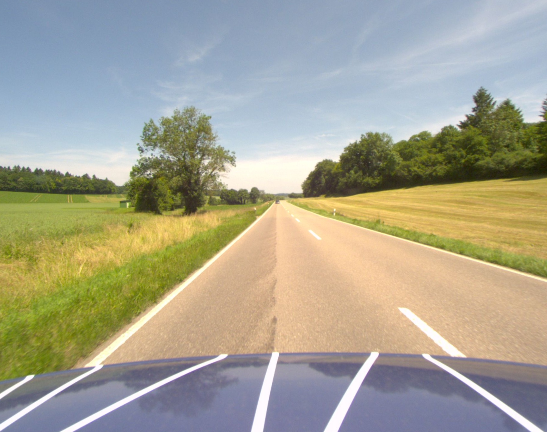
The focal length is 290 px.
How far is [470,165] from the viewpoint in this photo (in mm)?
77297

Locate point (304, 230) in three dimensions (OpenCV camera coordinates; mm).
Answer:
(1769, 816, 16905)

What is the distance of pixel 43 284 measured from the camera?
749cm

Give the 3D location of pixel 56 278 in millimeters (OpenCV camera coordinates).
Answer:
(-5436, 1552, 7444)

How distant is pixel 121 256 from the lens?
10988 millimetres

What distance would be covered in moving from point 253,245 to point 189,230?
384 inches

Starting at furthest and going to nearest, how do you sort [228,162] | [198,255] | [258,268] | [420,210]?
[228,162] > [420,210] > [198,255] > [258,268]

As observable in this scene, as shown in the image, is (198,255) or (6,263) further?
(6,263)

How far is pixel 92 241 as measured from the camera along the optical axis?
51.5 feet

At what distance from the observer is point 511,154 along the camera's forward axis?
71679 millimetres

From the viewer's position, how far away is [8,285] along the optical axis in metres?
7.12

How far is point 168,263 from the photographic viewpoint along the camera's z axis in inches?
311

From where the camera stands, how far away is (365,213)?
44784mm

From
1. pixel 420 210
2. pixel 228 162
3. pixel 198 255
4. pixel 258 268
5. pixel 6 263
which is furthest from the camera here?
pixel 228 162

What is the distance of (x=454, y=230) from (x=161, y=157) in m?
46.9

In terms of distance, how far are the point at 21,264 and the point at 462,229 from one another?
26171 mm

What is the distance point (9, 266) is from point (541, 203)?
48.0 m

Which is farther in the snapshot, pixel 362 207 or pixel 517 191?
pixel 362 207

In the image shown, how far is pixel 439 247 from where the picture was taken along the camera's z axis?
10034mm

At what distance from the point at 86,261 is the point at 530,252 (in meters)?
18.1

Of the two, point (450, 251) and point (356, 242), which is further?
point (356, 242)

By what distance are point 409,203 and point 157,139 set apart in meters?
47.1

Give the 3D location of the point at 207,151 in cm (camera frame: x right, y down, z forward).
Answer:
(-1319, -1293, 5790)
